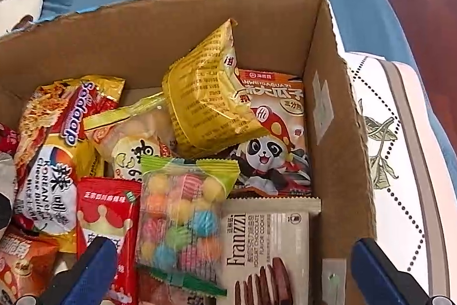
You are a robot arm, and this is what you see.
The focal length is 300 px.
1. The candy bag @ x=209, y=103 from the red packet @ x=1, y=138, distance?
21.8 cm
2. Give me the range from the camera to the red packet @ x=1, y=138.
22.9 cm
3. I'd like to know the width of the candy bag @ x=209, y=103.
5.3 cm
